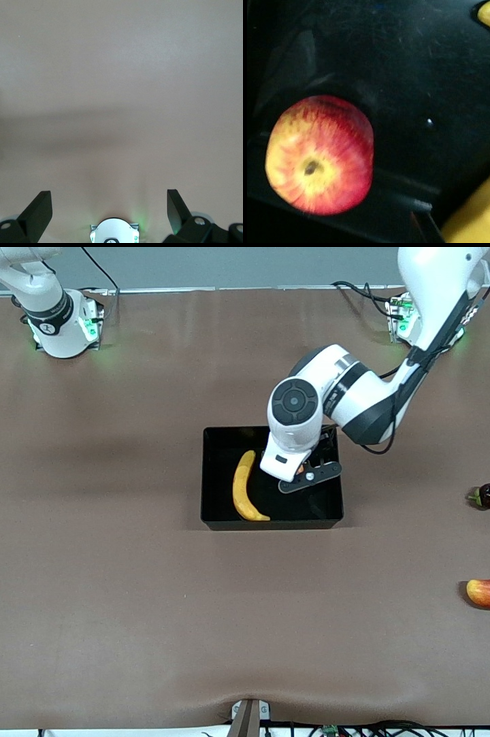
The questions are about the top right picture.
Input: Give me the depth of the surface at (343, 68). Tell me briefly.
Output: Close to 25.4 centimeters.
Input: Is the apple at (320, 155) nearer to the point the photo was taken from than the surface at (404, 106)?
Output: yes
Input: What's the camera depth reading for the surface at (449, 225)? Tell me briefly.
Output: 26.5 centimeters, roughly.
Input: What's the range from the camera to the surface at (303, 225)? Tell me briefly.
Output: Around 28.9 centimeters.
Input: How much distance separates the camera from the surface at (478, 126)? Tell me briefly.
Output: Depth: 26.2 centimeters.
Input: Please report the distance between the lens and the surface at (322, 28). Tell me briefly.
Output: Maybe 24.4 centimeters.
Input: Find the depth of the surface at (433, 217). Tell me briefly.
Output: The depth is 29.0 centimeters.
